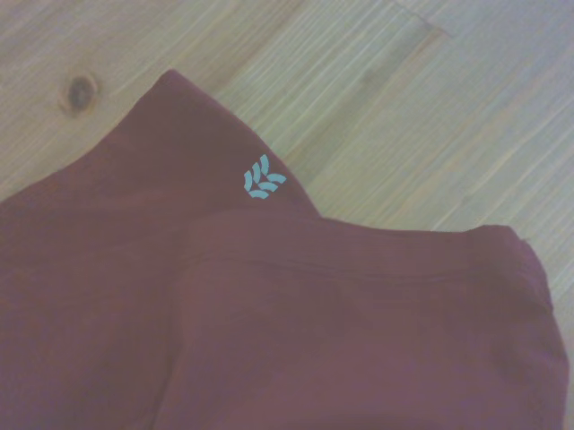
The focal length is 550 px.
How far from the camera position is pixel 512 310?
0.637 ft

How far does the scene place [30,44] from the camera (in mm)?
268

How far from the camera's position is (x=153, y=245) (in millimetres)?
221

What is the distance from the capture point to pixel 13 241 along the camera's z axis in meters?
0.228

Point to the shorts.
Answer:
(269, 341)

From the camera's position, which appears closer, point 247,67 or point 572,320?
point 572,320

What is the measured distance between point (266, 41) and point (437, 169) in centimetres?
9.7

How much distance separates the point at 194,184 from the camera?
0.740 ft

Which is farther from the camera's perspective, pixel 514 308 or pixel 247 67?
pixel 247 67

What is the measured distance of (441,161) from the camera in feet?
0.706

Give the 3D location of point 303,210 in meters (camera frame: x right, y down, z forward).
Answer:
(0.007, -0.003, 0.215)

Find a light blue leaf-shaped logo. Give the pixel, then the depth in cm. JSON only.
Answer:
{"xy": [262, 181], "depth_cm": 22.0}

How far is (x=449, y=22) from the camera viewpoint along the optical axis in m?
0.238

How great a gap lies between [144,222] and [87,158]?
0.139 feet

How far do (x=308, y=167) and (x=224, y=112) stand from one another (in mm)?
42

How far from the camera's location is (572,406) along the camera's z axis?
0.186 m

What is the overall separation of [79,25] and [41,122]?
0.054 m

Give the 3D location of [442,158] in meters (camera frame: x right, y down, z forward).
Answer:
(0.061, -0.023, 0.216)
